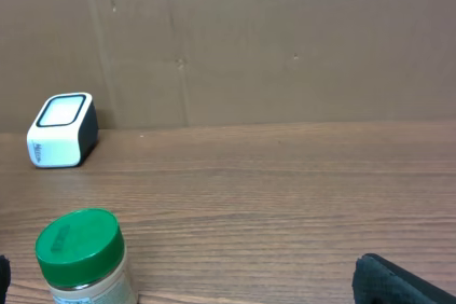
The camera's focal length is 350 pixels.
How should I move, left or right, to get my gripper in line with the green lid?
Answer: It's left for the green lid.
